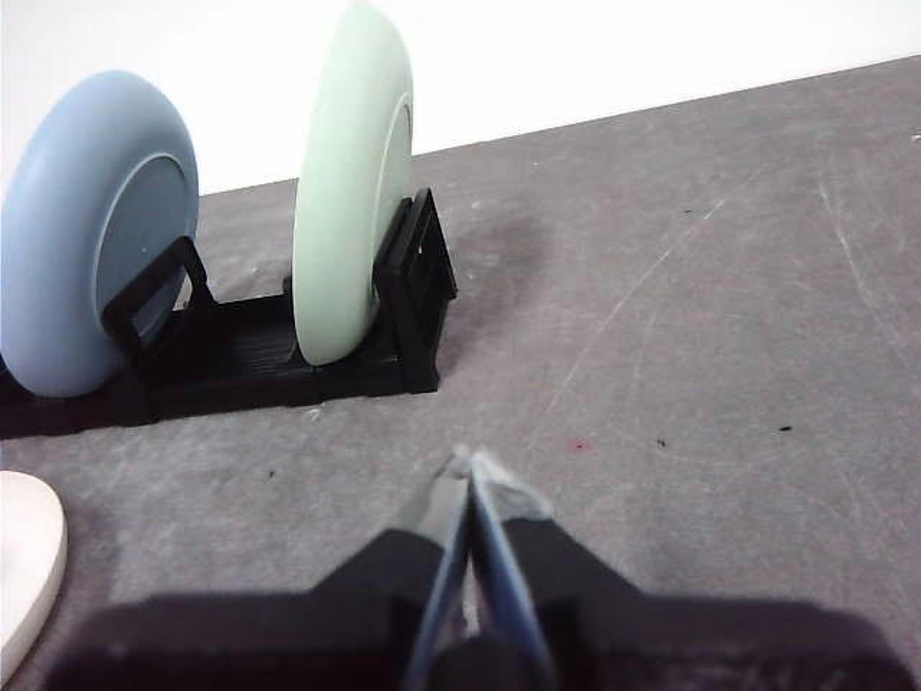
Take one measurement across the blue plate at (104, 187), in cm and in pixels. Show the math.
Actual size ≈ 18.1 cm
Opposite edges: (12, 374), (162, 95)
Size in the image = √((162 − 12)² + (374 − 95)²) = 317 px
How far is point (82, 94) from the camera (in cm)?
32.8
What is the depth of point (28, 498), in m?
0.326
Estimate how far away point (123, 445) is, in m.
0.394
